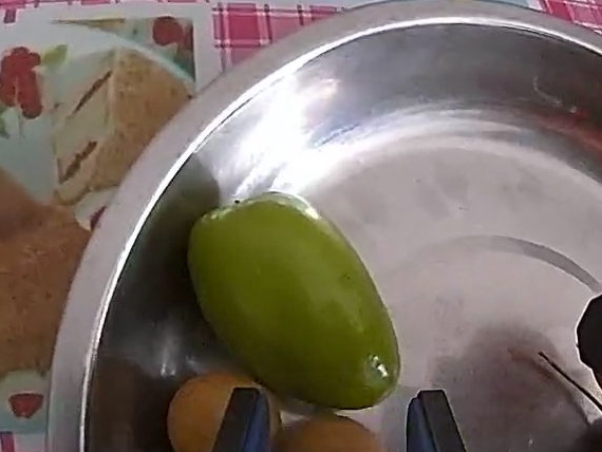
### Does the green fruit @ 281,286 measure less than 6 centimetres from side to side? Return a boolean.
True

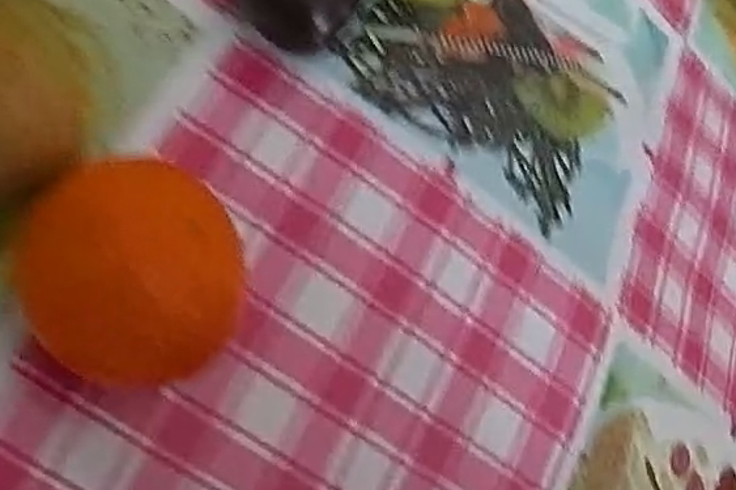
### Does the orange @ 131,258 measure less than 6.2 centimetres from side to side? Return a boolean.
True

